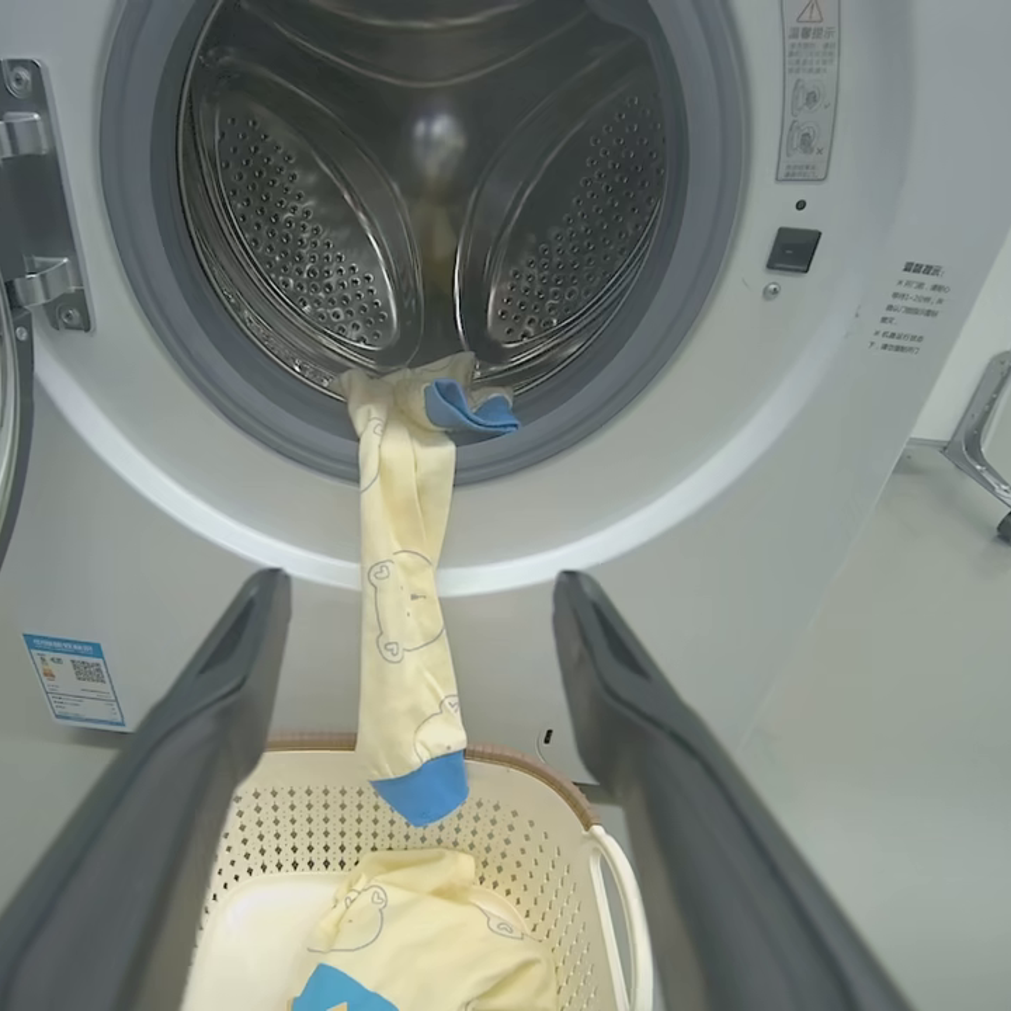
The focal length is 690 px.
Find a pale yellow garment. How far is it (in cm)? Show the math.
Pixel: (410, 725)
Endpoints: (407, 371), (425, 762)
Size in the image = sqrt((425 - 407)^2 + (762 - 371)^2) = 391 px
Physical size ≈ 24.9 cm
Depth = focal length * physical size / size in the image = 690 * 24.9 / 391 = 43.9 cm
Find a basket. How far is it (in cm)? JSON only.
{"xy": [311, 819], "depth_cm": 48.9}
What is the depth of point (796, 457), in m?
0.390
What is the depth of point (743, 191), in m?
0.333
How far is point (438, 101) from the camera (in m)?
0.351
